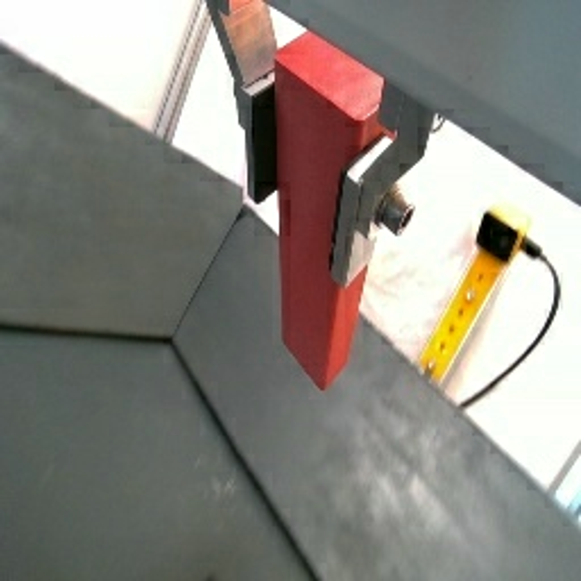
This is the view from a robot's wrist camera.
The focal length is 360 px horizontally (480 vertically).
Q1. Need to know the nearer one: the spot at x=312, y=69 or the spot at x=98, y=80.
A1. The spot at x=312, y=69

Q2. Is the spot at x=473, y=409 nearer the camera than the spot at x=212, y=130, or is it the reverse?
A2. The spot at x=473, y=409

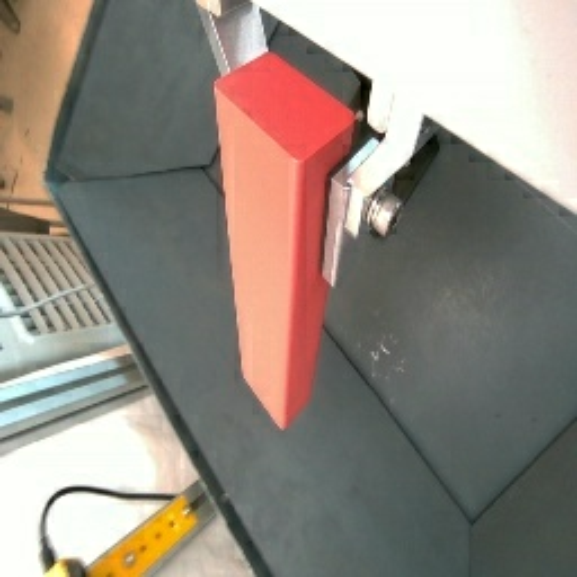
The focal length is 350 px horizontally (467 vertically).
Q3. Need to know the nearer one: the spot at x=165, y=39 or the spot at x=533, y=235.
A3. The spot at x=533, y=235

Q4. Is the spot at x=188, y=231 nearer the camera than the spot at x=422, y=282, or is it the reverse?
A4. The spot at x=422, y=282

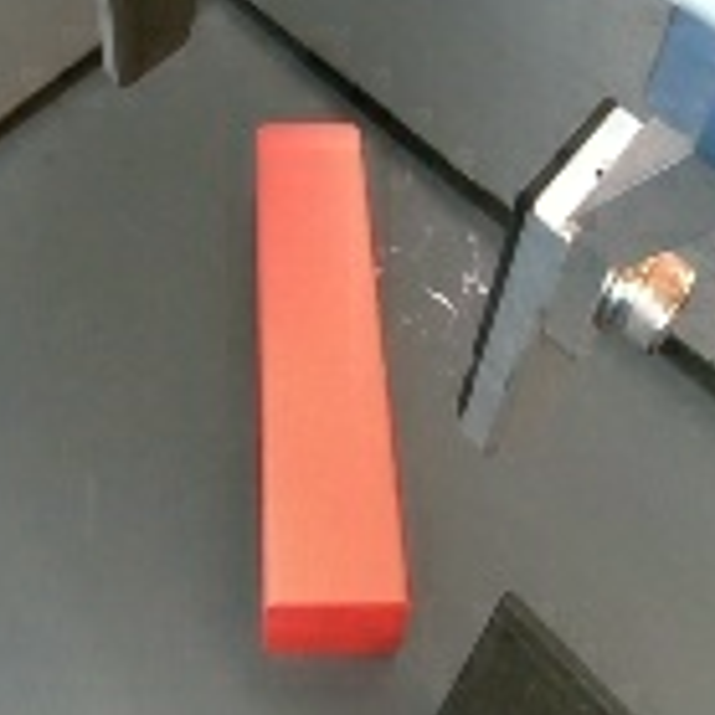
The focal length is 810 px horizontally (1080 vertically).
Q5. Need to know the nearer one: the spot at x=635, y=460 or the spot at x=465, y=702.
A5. The spot at x=465, y=702

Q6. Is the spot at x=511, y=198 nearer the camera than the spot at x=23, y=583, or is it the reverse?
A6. The spot at x=23, y=583

